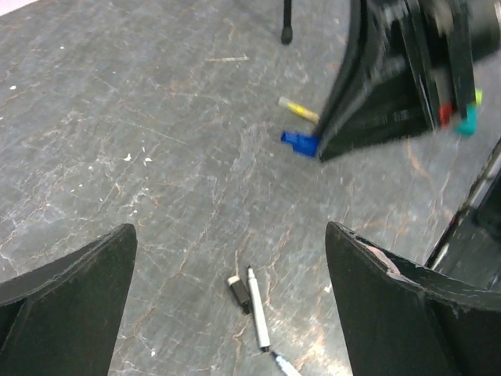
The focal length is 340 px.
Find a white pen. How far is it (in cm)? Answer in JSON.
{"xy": [259, 317], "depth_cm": 33.7}
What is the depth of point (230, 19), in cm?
57.8
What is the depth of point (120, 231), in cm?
13.2
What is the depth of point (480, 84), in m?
0.558
